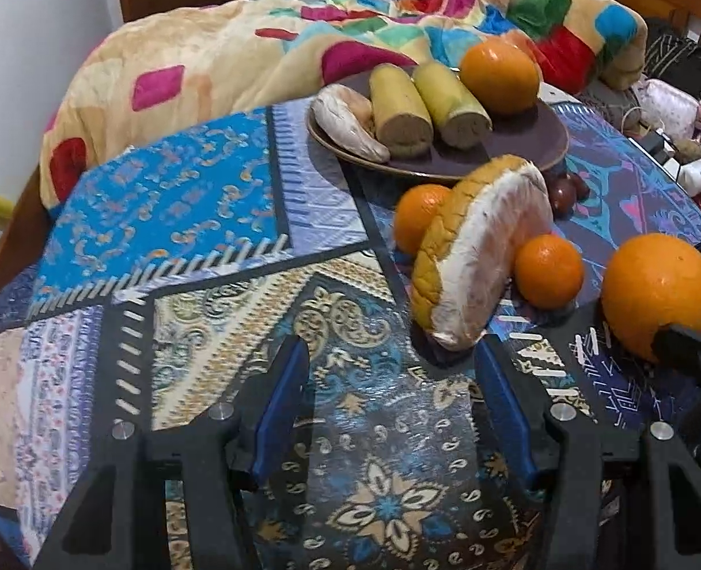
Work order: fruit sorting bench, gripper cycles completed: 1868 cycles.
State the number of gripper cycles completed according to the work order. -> The work order gives 1868 cycles completed.
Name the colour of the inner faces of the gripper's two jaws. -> The inner faces of the gripper's jaws are blue.
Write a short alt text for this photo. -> A black gripper reaches over a patterned cloth towards fruit, with a plate of food and a colourful blanket behind.
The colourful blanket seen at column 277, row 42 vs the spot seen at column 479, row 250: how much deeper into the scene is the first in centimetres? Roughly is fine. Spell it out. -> Thirty-five centimetres.
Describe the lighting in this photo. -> The scene has indoor lighting, with soft highlights on the fruit and the shiny cloth.
